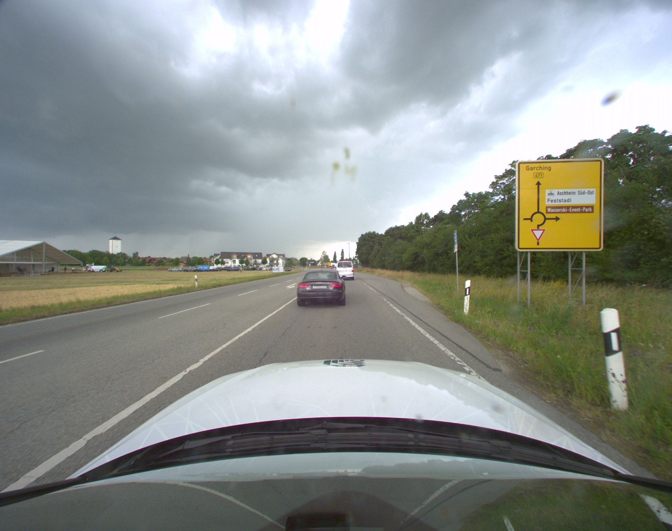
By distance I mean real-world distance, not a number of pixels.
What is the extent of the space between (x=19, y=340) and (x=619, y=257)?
21.0 meters

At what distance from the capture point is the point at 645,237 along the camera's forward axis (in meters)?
10.7

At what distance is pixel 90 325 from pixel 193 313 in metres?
2.50

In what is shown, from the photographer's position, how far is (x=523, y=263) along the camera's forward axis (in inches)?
707

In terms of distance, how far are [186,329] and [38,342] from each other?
9.24ft

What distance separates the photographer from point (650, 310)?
565 cm

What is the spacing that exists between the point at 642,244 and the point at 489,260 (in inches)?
329

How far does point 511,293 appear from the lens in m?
9.69

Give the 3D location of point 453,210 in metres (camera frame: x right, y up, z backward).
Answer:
(20.10, 9.45, -44.71)

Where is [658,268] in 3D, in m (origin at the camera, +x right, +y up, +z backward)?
(13.35, -0.18, -10.56)

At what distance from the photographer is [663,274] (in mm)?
10248

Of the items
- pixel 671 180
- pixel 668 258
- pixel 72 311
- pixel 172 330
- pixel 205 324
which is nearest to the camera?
pixel 172 330

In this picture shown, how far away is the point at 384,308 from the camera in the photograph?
28.9ft

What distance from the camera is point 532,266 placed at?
54.2 ft

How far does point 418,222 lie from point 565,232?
48548 millimetres

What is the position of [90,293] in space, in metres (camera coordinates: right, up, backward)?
(-17.51, -2.02, -17.58)

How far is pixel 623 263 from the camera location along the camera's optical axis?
1259 cm

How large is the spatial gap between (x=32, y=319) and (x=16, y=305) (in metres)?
5.78

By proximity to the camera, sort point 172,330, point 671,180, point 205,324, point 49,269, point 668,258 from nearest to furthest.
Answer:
point 172,330 < point 205,324 < point 668,258 < point 671,180 < point 49,269

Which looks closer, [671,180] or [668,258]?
[668,258]

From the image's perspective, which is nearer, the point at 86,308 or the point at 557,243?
the point at 557,243

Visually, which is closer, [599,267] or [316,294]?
[316,294]

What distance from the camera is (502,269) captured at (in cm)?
2008
